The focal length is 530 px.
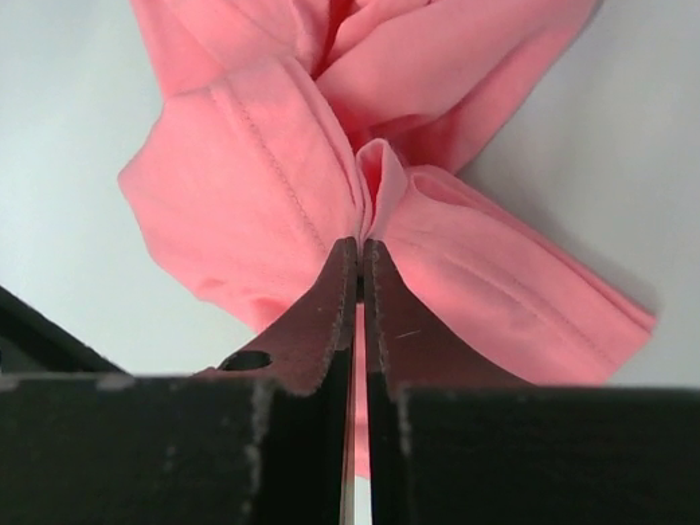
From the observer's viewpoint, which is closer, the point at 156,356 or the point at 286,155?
the point at 286,155

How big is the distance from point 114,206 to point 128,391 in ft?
1.04

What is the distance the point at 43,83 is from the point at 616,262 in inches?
13.70

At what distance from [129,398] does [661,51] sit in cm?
22.0

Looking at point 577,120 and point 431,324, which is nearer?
point 431,324

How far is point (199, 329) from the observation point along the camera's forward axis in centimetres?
30.0

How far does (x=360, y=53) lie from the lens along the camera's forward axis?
0.692 ft

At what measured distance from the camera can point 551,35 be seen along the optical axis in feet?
0.64

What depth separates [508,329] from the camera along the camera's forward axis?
0.20m

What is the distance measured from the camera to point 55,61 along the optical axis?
32.8 centimetres

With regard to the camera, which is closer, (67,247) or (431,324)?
(431,324)

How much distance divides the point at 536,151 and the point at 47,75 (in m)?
0.30

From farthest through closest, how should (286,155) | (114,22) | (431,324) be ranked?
1. (114,22)
2. (286,155)
3. (431,324)

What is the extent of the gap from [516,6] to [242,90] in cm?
10.8

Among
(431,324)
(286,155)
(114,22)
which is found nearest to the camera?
(431,324)

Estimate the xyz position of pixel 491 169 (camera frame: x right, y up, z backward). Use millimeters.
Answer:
(61, 40, -222)

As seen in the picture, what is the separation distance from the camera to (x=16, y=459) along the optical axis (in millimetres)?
37

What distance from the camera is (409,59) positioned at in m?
0.21

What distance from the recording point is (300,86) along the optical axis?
0.20 m

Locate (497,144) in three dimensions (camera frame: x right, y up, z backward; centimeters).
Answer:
(6.4, 5.0, -22.0)

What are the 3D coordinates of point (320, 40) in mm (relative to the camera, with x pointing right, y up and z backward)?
(-12, 94, -222)

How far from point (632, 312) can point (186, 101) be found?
0.617ft

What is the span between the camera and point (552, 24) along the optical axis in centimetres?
19.4
